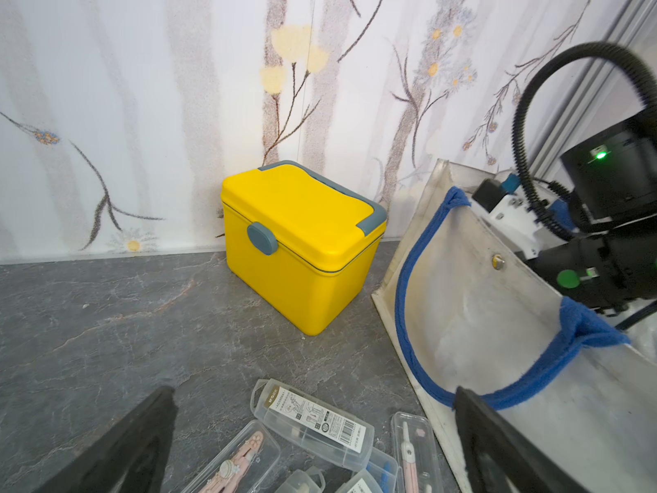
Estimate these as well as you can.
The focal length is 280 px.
how far away is the point at 408,55 from the camera in this shot
=> 45.6 cm
What's the distance to the point at 534,172 from the camera position?
=> 68.7 cm
Give me the depth of the point at 14,227.
=> 38.6 cm
What's the z-distance of the point at 152,158 from the camera?
=> 40.6 cm
